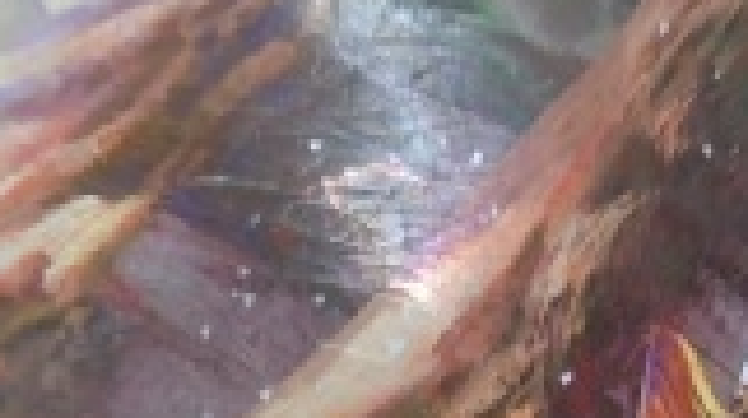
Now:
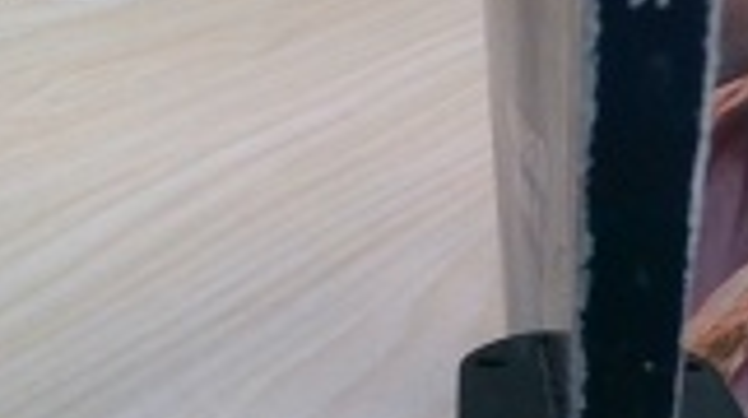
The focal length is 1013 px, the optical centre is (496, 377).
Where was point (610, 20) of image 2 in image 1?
moved
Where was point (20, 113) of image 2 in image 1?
out of view
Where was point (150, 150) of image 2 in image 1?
out of view
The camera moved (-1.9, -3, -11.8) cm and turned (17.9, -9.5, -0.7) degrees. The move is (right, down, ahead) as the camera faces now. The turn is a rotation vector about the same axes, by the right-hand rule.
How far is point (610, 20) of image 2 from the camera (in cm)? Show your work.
In image 1: it moved, so can't triangulate
Estimated depth ≈ 5.4 cm
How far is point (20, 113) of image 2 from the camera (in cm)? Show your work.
In image 1: out of view, so can't triangulate
Estimated depth ≈ 35.5 cm
